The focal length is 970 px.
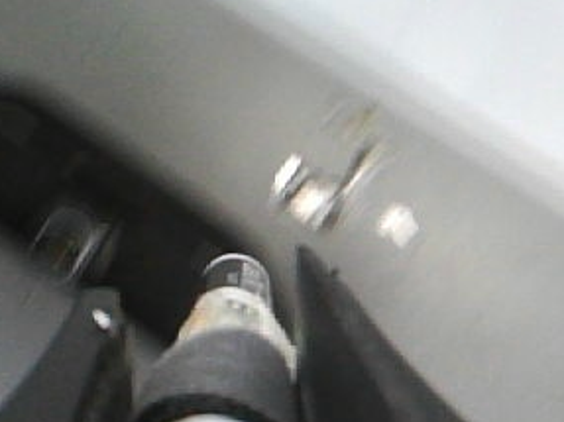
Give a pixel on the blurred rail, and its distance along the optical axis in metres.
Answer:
(169, 61), 1.019 metres

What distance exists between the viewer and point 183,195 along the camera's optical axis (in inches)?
41.03

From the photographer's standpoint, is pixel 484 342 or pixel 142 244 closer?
pixel 142 244

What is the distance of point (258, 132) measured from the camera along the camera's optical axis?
102.6cm

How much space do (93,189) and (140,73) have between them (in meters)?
0.138

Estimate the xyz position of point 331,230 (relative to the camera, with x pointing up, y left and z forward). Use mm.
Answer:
(-20, -51, 1039)

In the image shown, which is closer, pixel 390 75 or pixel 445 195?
pixel 390 75

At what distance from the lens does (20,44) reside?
1.020 m

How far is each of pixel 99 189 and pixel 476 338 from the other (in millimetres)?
418

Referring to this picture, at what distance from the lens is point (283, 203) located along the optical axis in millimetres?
1036

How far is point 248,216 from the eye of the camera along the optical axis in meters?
1.042

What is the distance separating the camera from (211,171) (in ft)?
3.399

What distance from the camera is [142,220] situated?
985 mm

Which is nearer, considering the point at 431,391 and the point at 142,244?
the point at 431,391

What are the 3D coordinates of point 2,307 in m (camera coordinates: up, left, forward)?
(-0.082, 0.237, 0.823)

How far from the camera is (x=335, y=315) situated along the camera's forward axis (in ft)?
0.339

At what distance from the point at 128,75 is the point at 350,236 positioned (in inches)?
11.49

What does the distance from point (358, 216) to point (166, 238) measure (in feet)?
0.674

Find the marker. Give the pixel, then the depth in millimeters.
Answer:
[211, 403], 89 millimeters
